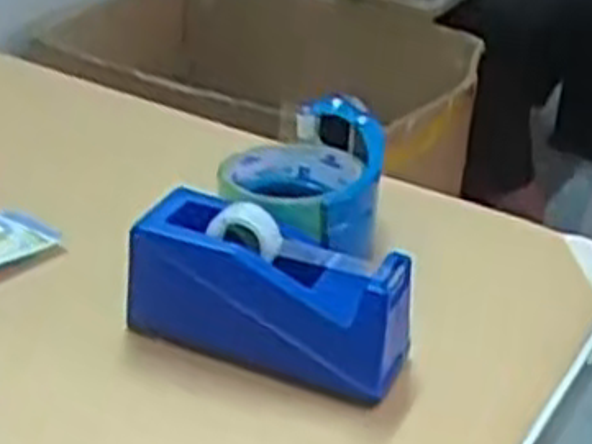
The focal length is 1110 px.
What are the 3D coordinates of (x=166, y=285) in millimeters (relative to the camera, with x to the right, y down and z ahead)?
(-70, 35, 599)

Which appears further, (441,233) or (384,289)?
(441,233)

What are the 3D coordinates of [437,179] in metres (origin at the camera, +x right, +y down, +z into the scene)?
(0.187, -0.056, 1.495)

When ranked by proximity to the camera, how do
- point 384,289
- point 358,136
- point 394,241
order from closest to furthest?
point 384,289 → point 358,136 → point 394,241

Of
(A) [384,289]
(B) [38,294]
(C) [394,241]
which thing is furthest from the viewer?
(C) [394,241]

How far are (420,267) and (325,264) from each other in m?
0.26

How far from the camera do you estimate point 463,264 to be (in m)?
0.81

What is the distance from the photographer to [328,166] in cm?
70.8

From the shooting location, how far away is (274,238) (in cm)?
59.0

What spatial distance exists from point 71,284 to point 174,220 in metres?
0.09

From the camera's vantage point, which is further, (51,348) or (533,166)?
(533,166)

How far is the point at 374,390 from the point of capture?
0.57 m

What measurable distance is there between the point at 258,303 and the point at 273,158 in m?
0.15

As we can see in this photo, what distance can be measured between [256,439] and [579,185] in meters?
1.53

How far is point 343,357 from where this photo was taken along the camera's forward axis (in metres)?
0.57

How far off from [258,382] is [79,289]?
5.06 inches

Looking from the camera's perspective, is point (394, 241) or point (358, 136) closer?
point (358, 136)

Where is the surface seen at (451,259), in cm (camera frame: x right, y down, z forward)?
(11.2, 2.7, 81.1)

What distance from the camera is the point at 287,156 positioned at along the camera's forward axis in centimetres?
71.8

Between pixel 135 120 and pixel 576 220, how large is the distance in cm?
139.5

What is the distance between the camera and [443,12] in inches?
60.74

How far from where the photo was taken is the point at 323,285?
0.57m

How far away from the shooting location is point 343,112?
742 millimetres
